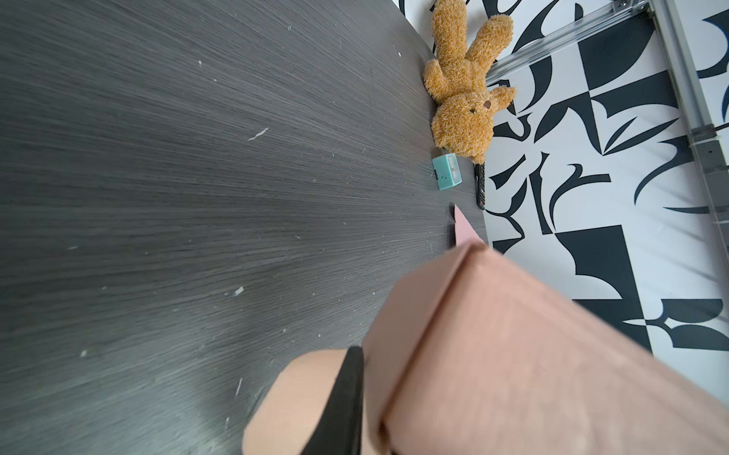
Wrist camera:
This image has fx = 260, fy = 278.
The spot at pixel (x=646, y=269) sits 59 centimeters from the camera.
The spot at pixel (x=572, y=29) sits 66 centimeters from the camera.
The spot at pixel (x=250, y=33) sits 22 centimeters from the camera.
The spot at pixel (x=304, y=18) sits 28 centimeters from the camera.
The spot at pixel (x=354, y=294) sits 27 centimeters from the camera.
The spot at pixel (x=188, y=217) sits 16 centimeters from the camera.
